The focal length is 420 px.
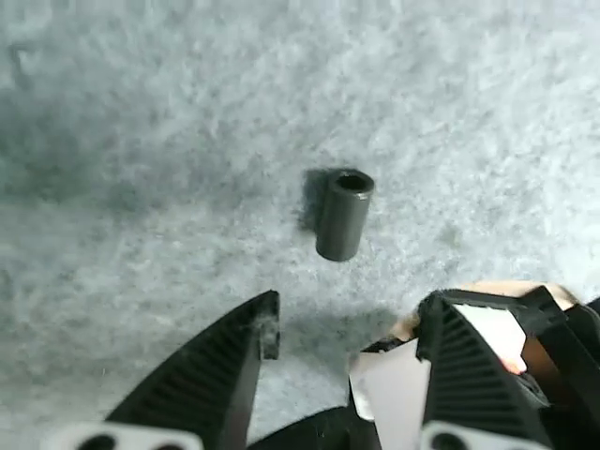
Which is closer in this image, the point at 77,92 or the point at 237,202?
the point at 77,92

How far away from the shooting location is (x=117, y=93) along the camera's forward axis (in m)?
0.123

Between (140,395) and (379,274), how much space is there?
0.429 ft

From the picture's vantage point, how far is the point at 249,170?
0.147m

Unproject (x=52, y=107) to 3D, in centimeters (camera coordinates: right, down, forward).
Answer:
(-7.5, -3.4, 12.3)

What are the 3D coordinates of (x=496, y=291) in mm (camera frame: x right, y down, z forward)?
(96, 34, 221)

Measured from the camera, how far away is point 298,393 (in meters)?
0.259

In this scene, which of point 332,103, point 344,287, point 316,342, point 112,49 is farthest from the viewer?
point 316,342

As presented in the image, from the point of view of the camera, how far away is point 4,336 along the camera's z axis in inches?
7.23

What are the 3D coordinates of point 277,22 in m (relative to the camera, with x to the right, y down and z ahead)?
(-0.009, -0.056, 0.118)

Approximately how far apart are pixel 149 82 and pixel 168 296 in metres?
0.095

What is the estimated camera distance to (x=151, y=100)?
12.6 centimetres

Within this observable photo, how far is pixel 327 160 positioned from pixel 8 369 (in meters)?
0.181

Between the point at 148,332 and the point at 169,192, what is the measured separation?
0.082m

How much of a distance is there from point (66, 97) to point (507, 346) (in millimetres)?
226

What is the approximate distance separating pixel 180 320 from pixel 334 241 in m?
0.085

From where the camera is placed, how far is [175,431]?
76mm

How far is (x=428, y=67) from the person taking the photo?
0.438 ft

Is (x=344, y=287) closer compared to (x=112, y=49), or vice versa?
(x=112, y=49)

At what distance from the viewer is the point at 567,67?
5.57 inches

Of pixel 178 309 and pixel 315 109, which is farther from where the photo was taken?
pixel 178 309

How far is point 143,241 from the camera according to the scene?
0.528ft

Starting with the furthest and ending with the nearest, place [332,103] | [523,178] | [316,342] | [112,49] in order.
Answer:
[316,342], [523,178], [332,103], [112,49]
